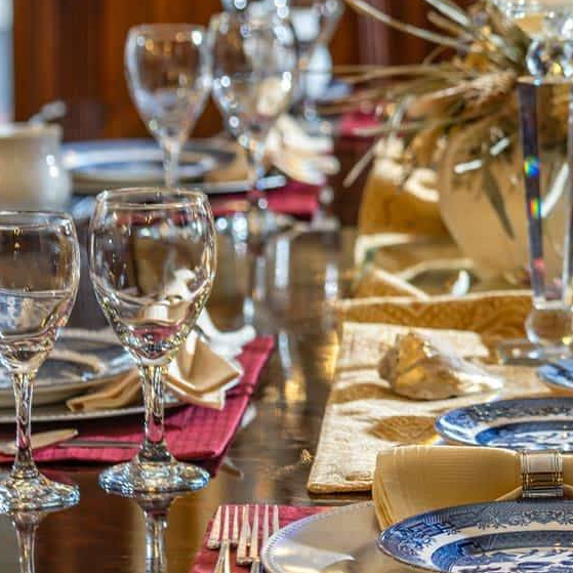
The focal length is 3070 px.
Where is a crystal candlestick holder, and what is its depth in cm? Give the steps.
Position in the image: (541, 190)
Endpoints: (544, 359), (557, 5)
Size in pixels = sqrt((557 - 544)^2 + (359 - 5)^2) = 354 px
True size ≈ 27.1 cm
Depth = focal length * true size / size in pixels = 3070 * 27.1 / 354 = 235.0 cm
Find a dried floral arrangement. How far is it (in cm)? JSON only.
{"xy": [503, 45], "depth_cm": 247.7}
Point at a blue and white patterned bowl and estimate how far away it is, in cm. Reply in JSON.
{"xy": [553, 546], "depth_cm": 171.1}
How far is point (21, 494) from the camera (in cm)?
186.9
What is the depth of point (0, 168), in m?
2.770
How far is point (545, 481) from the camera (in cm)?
180.5
